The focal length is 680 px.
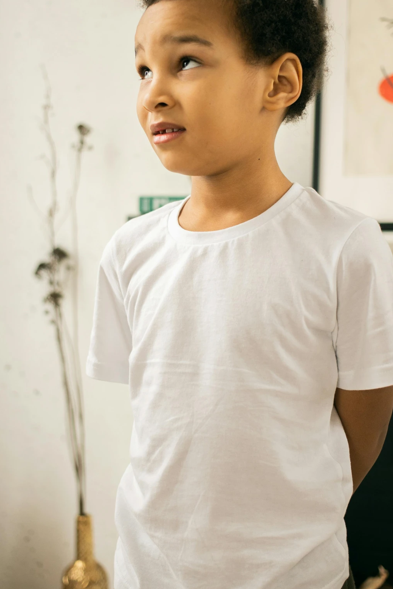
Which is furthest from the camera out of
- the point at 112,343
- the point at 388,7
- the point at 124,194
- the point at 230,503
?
the point at 124,194

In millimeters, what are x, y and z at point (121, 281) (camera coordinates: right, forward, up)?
(-100, 911, 17)

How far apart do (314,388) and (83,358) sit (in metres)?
1.26

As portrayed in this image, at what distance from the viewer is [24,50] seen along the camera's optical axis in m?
1.91

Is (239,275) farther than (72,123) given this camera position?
No

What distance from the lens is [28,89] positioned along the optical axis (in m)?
1.92

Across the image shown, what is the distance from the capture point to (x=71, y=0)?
185cm

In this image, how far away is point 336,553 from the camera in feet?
2.70

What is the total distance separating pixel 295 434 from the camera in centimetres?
78

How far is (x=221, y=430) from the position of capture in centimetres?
77

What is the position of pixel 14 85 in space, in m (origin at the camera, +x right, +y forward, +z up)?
(-0.53, 1.94, 0.60)

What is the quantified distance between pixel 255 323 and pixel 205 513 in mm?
218

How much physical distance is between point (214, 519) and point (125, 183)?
1.24 m

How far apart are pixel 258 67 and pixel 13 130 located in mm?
1339

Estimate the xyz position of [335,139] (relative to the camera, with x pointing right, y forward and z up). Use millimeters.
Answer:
(339, 1650, 376)

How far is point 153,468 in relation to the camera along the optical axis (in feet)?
2.69

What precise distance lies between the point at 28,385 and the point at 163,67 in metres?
1.44

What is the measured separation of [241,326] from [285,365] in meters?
0.06

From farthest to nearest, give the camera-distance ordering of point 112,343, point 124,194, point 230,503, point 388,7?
point 124,194 > point 388,7 > point 112,343 > point 230,503

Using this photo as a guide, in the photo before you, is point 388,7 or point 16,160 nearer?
point 388,7

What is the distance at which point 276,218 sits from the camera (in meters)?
0.81

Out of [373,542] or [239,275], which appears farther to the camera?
[373,542]

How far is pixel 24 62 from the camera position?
1.92 meters
